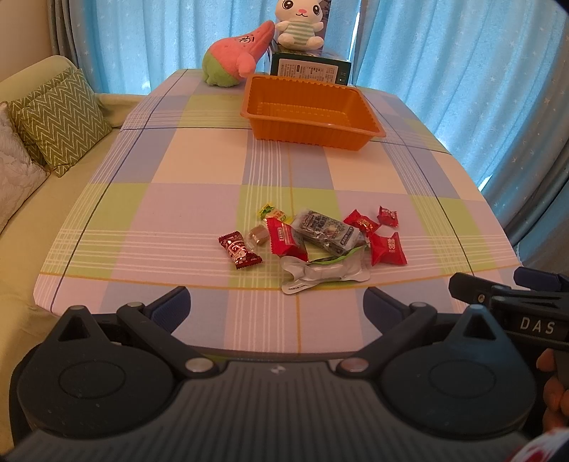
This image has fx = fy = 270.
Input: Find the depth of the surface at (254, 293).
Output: 11.3 inches
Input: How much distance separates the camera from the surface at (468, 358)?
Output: 2.0 inches
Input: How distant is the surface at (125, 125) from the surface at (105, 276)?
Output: 14.8 inches
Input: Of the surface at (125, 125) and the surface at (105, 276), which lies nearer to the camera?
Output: the surface at (105, 276)
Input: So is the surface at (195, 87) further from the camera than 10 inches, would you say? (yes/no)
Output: yes
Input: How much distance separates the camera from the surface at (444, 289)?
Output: 12.3 inches
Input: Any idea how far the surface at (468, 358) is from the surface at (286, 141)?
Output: 19.1 inches
